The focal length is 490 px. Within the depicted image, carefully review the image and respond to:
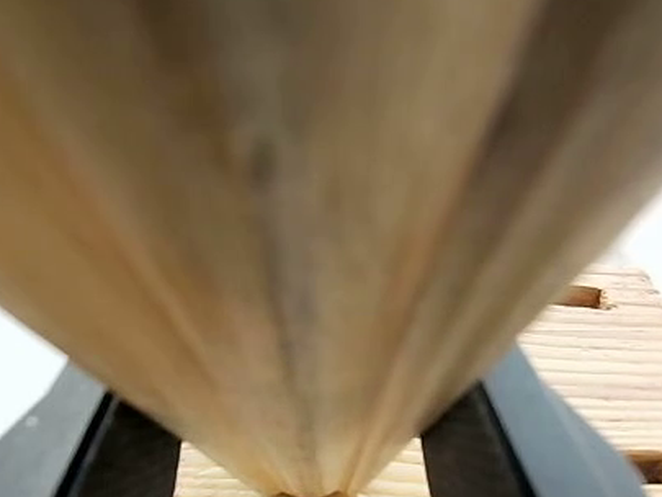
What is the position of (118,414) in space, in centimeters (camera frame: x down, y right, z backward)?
(2.1, -2.7, -6.2)

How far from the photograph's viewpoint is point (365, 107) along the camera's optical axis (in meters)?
0.04

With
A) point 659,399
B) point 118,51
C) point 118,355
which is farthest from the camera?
point 659,399

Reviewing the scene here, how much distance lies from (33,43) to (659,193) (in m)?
0.05

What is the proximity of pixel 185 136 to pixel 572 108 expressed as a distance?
0.03 meters

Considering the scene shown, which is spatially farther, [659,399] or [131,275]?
[659,399]

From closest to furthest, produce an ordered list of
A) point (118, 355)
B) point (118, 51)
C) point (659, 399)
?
1. point (118, 51)
2. point (118, 355)
3. point (659, 399)

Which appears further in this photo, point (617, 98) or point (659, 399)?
point (659, 399)

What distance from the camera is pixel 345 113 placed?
0.116ft

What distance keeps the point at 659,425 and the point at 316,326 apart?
153mm

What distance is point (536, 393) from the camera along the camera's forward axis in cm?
6.2

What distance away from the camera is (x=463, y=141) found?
37 mm

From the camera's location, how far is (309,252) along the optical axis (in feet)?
0.14

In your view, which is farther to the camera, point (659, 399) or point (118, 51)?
point (659, 399)

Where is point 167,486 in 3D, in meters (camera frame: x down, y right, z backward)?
(0.038, -0.026, -0.076)

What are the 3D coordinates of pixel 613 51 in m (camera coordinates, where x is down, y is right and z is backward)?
(-0.013, 0.019, -0.034)

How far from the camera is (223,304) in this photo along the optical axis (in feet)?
0.16

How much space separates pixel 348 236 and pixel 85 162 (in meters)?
0.02

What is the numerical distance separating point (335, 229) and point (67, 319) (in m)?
0.03

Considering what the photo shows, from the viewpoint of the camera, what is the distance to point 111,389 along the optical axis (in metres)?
0.06

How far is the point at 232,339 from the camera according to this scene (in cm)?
5.2

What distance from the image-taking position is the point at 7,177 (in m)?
0.04
